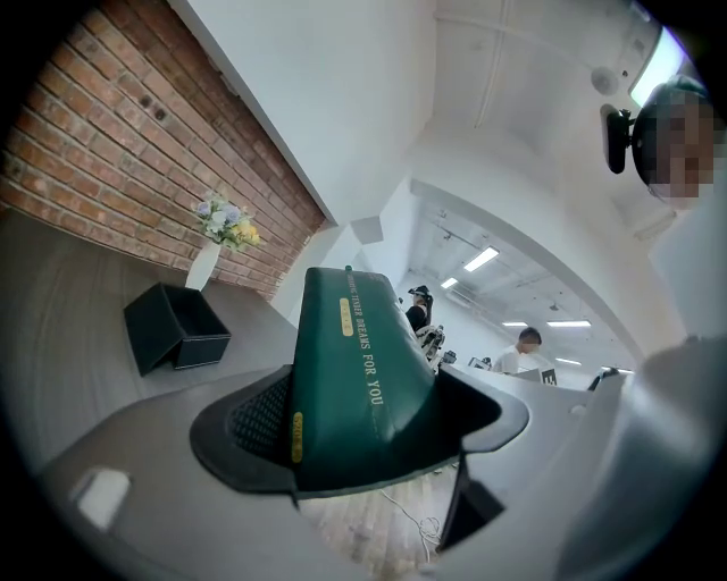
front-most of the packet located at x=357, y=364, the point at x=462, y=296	the packet located at x=357, y=364
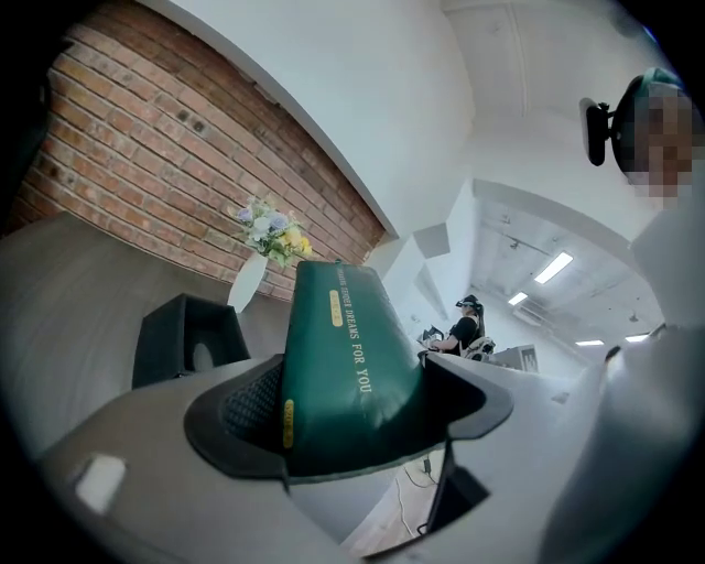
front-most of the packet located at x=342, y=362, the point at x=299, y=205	the packet located at x=342, y=362
